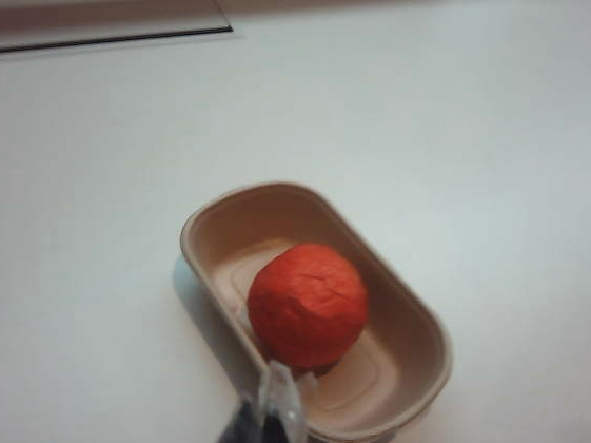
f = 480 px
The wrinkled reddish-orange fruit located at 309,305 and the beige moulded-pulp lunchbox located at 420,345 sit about 8 cm from each other.
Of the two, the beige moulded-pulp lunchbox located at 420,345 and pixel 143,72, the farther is pixel 143,72.
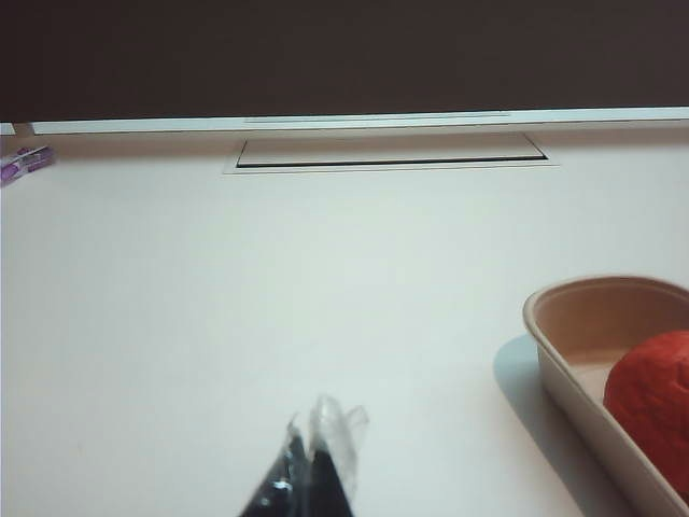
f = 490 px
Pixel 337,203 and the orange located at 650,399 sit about 34 cm from each other.
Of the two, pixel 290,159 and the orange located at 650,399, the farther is pixel 290,159.
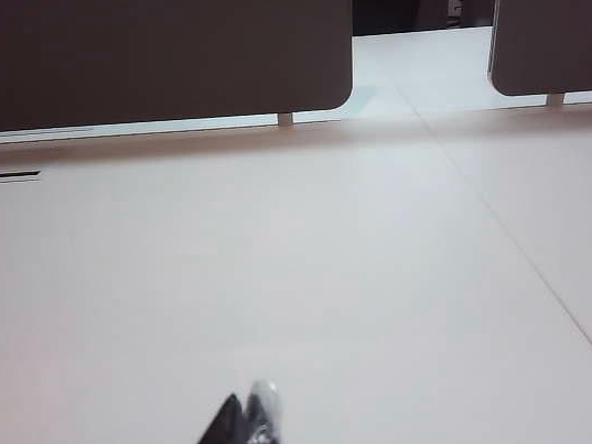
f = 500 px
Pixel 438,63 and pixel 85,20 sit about 72 cm from each other.
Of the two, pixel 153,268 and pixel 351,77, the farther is pixel 351,77.
